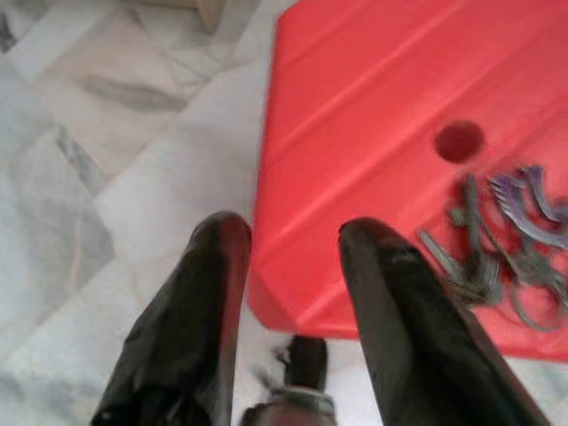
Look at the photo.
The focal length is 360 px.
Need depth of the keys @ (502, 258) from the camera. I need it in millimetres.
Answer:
196 millimetres, roughly.
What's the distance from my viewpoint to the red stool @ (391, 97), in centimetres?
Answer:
It's roughly 23.6 centimetres from the lens.
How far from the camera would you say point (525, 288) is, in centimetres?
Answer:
That's 19.3 centimetres.
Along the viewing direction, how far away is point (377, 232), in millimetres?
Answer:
Maybe 86 millimetres.
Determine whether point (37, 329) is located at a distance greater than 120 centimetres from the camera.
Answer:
no
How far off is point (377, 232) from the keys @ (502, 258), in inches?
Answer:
5.9 inches
